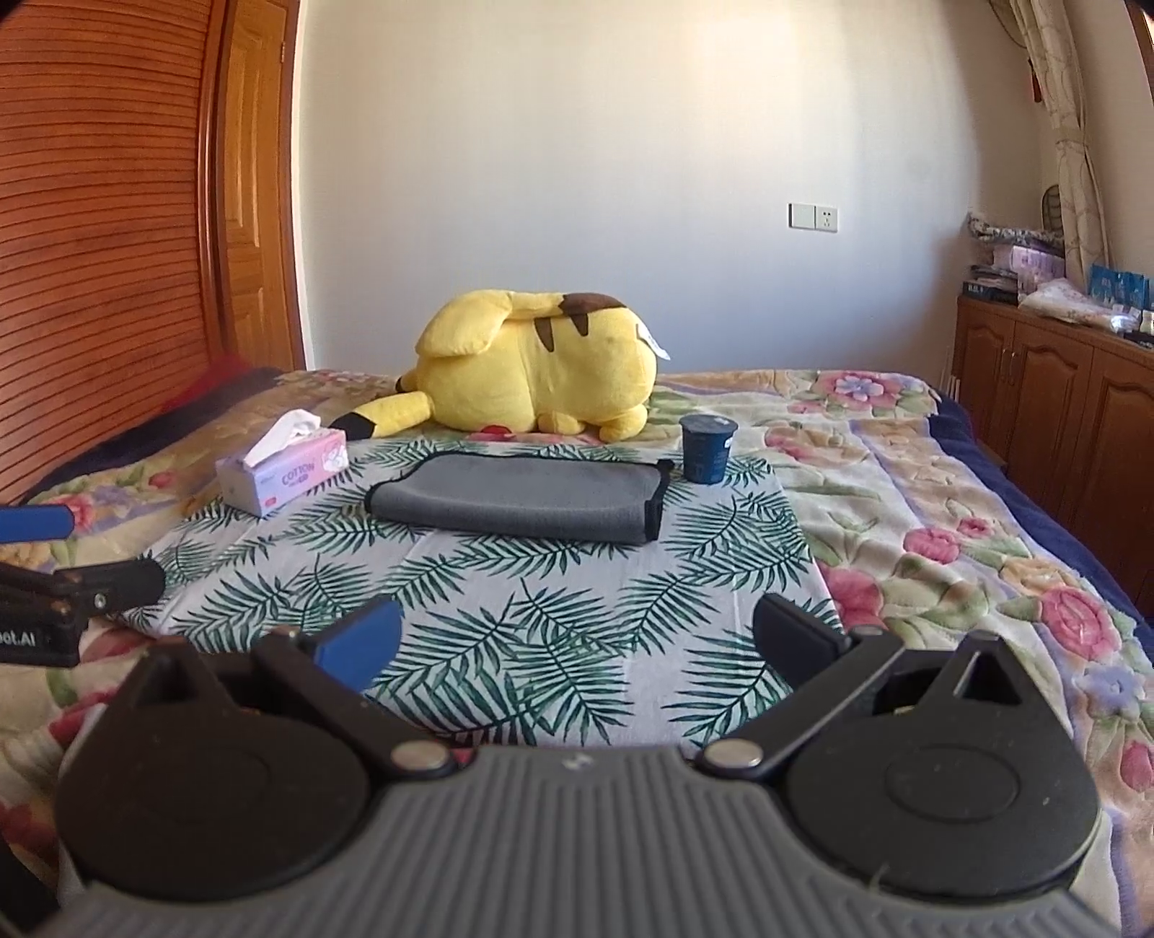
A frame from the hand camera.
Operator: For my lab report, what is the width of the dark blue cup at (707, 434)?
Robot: 0.053 m
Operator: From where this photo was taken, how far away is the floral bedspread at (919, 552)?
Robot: 0.476 m
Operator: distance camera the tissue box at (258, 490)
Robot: 0.505 m
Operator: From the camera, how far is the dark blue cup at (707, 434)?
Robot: 0.573 m
